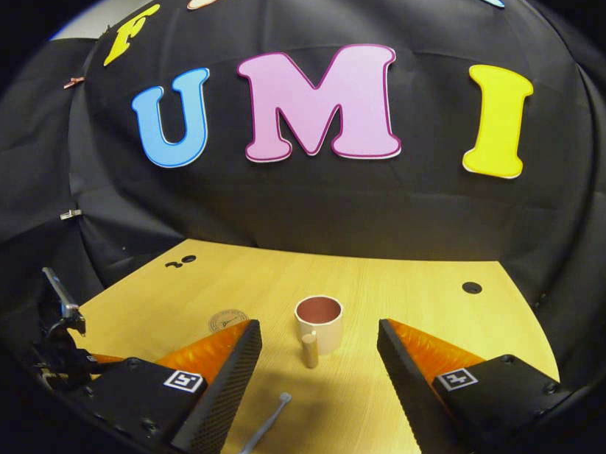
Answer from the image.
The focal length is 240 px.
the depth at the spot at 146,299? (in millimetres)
Depth: 509 millimetres.
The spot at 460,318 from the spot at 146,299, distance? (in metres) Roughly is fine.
approx 0.74 metres
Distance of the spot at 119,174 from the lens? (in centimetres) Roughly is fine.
The depth is 62 centimetres.
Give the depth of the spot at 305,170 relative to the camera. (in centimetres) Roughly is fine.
The depth is 53 centimetres.
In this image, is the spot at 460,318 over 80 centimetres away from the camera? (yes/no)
no
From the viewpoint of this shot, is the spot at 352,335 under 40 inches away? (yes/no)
yes
